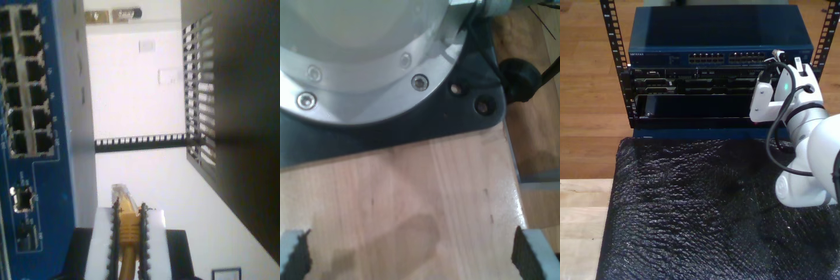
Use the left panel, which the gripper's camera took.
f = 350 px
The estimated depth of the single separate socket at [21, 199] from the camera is 215mm.
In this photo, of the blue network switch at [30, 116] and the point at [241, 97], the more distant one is the point at [241, 97].
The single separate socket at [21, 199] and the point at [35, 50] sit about 89mm from each other.
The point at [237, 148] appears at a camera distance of 366mm.
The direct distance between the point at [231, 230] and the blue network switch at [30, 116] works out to 2900mm.
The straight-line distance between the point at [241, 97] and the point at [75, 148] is 183mm.
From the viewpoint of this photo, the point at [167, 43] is 3249mm away.
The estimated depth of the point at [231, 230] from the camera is 2895mm.
